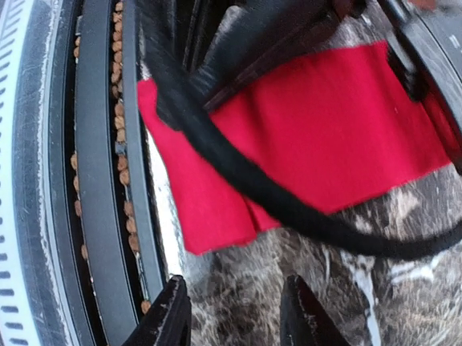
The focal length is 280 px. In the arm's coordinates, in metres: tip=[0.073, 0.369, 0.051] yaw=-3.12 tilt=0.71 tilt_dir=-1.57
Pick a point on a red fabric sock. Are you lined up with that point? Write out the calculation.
Red fabric sock: at (329, 123)
Going straight down, the gripper lands at: (235, 267)
Error right in the picture ≈ 0.044 m
Error up in the picture ≈ 0.067 m
Picture right, in the arm's axes = (cos(yaw), sin(yaw)) = (cos(-3.12), sin(-3.12)) = (-1.000, -0.022)
Picture up, in the arm's axes = (-sin(yaw), cos(yaw)) = (0.022, -1.000)
Move = error right × picture right + error up × picture up = 0.044 × (-1.000, -0.022) + 0.067 × (0.022, -1.000) = (-0.043, -0.068) m
New position = tip + move = (0.073, 0.369) + (-0.043, -0.068) = (0.030, 0.301) m
Length of the move = √((-0.043)² + (-0.068)²) = 0.080 m
Lined up (within 0.02 m)? 0.080 ≥ 0.02, so no
